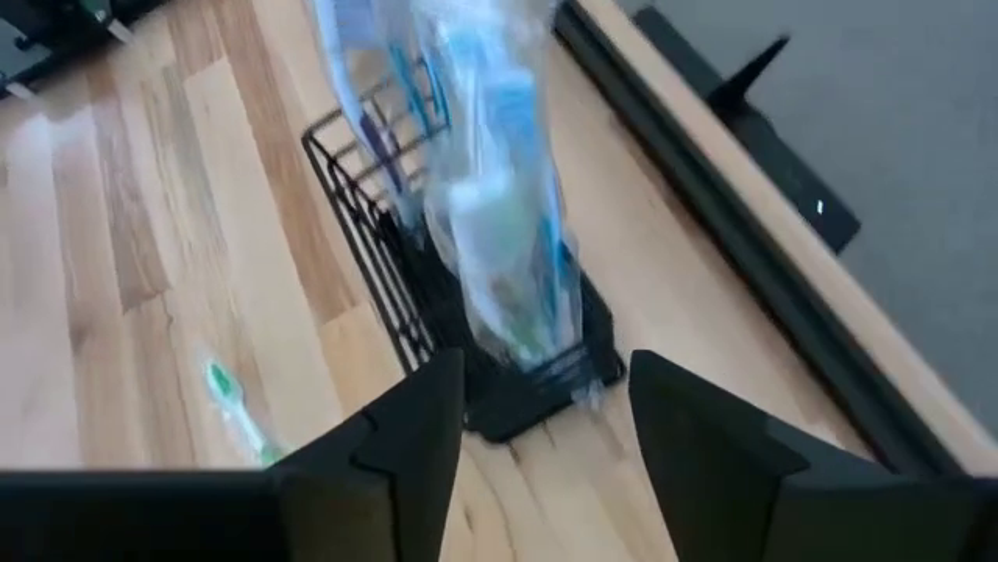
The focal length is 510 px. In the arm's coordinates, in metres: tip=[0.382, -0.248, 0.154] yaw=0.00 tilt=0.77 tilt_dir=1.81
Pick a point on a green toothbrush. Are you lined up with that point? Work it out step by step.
Green toothbrush: pixel (223, 384)
Going straight down, the gripper lands at: (591, 435)
Gap right in the picture: about -0.215 m
Gap up in the picture: about 0.032 m
Picture right, in the arm's axes = (cos(yaw), sin(yaw)) = (cos(0.00), sin(0.00)) = (1.000, 0.000)
Picture up, in the arm's axes = (-sin(yaw), cos(yaw)) = (0.000, 1.000)
Move = gap right * picture right + gap up * picture up = -0.215 * (1.000, 0.000) + 0.032 * (0.000, 1.000) = (-0.215, 0.032) m
Target = tip + move = (0.382, -0.248) + (-0.215, 0.032) = (0.167, -0.216) m
Distance to move = sqrt((-0.215)^2 + 0.032^2) = 0.217 m
Lined up (within 0.02 m)? 0.217 >= 0.02, so no
